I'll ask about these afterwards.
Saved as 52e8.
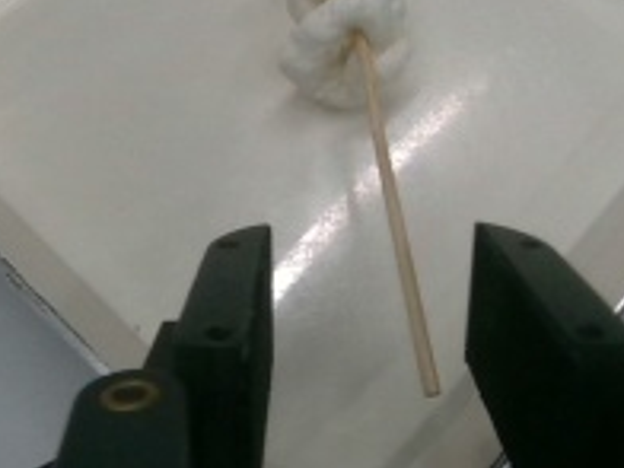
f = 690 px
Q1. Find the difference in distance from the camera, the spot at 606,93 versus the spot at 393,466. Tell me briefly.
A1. It's 3.3 cm deeper.

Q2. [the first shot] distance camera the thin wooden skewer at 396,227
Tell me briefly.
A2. 13.7 cm.

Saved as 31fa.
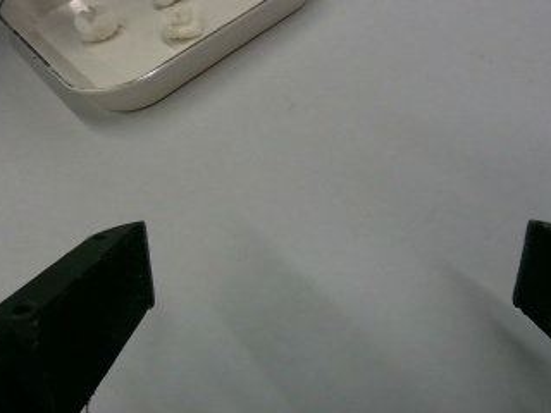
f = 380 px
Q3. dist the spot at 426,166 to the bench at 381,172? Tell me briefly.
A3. Somewhere around 1.7 cm.

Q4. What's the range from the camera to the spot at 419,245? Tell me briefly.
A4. I'd say 11.8 cm.

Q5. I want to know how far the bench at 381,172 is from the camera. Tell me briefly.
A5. Depth: 13.7 cm.

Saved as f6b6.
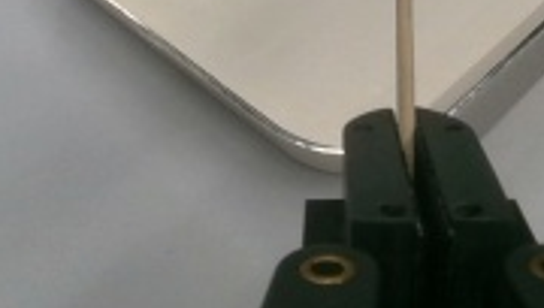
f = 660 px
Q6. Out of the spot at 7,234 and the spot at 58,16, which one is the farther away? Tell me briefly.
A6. The spot at 58,16 lies farther out.

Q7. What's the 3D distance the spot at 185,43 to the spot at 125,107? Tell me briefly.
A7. Straight line: 2.9 cm.

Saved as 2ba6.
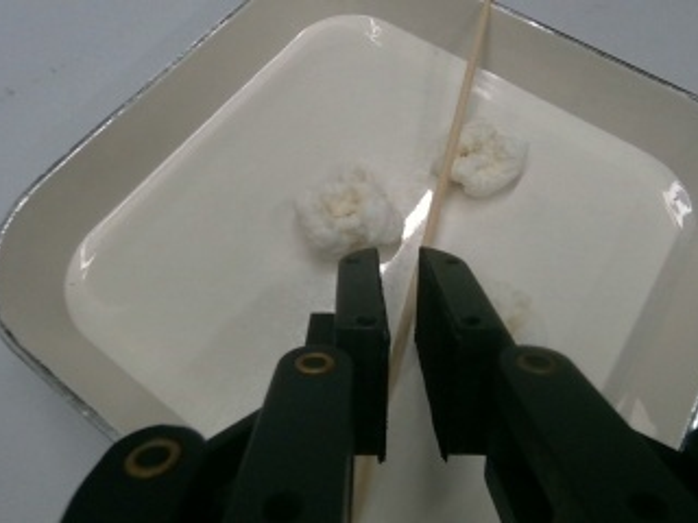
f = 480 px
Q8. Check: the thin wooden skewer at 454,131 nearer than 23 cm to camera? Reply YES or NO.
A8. YES

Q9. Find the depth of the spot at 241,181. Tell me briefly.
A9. Its depth is about 13.5 cm.

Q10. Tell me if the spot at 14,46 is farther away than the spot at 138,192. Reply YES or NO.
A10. YES

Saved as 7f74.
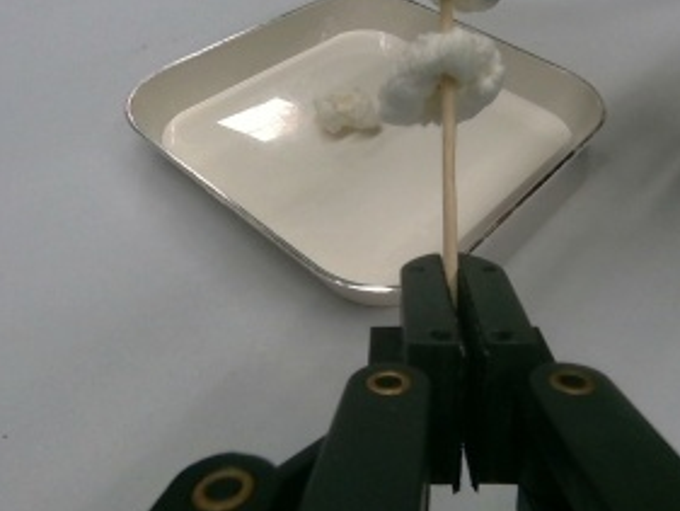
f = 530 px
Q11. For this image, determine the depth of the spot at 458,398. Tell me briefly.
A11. Roughly 7.7 cm.

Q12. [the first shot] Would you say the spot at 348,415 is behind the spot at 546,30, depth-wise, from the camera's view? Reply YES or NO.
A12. NO

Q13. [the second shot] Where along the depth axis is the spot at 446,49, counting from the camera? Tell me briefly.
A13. It's about 17.1 cm away.

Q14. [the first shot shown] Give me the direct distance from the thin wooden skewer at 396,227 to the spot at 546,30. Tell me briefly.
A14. The distance is about 6.4 cm.

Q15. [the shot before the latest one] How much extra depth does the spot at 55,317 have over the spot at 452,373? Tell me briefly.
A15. I'd say 4.1 cm.

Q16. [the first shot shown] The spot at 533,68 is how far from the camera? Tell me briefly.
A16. 15.8 cm.

